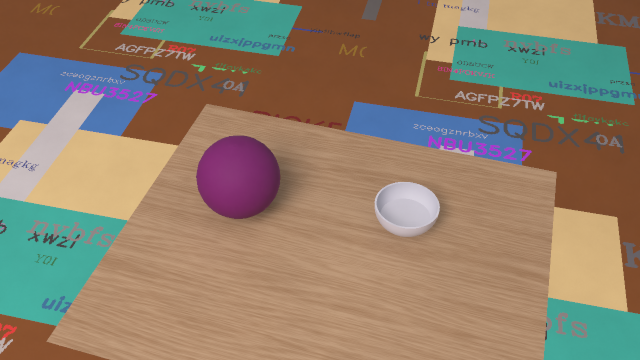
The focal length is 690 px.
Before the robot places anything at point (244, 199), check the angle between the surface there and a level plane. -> about 79°
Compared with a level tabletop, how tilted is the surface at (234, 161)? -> about 25°
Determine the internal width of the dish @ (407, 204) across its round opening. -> about 5 centimeters
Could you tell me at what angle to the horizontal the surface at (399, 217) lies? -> about 0°
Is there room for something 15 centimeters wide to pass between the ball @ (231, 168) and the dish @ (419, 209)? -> no
